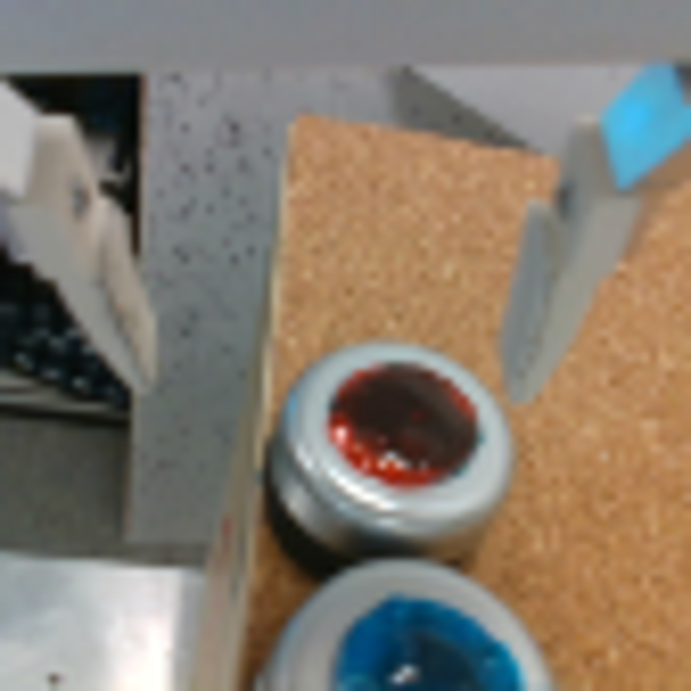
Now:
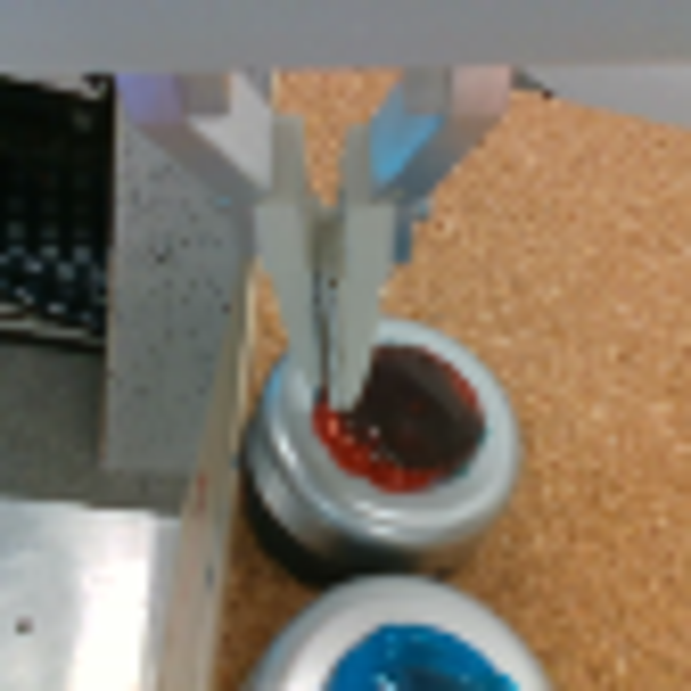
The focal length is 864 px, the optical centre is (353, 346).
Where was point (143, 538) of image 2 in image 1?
[168, 593]
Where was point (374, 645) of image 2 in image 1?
[382, 615]
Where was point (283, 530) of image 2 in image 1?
[300, 529]
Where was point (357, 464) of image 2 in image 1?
[367, 466]
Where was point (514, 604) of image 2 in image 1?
[514, 597]
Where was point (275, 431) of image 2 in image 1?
[293, 440]
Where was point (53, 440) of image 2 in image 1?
[77, 512]
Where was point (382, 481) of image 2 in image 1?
[390, 480]
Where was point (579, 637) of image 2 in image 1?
[577, 630]
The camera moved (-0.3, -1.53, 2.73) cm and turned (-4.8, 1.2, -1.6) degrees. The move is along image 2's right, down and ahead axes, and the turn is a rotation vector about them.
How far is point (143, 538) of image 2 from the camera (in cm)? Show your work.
Match in image 1: (168, 593)
Lens distortion: small
Corrected for the turn = (168, 593) rotated by (4.8, -1.2, 1.6) degrees = (147, 512)
Disparity in y = 512 - 538 = -26 px
Pixels from centre = 512 - 346 = 166 px
Depth = (focal length * move down - pixels from centre * move ahead) / disparity = (864 * (-1.53) - 166 * 2.73) / (-26) = (-1321.92 - 453.18) / (-26) = -1775.1 / (-26) = 68.3 cm
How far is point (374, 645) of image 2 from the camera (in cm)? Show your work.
Match in image 1: (382, 615)
Lens distortion: small
Corrected for the turn = (382, 615) rotated by (4.8, -1.2, 1.6) degrees = (357, 538)
Disparity in y = 538 - 645 = -107 px
Pixels from centre = 538 - 346 = 192 px
Depth = (focal length * move down - pixels from centre * move ahead) / disparity = (864 * (-1.53) - 192 * 2.73) / (-107) = (-1321.92 - 524.16) / (-107) = -1846.08 / (-107) = 17.3 cm
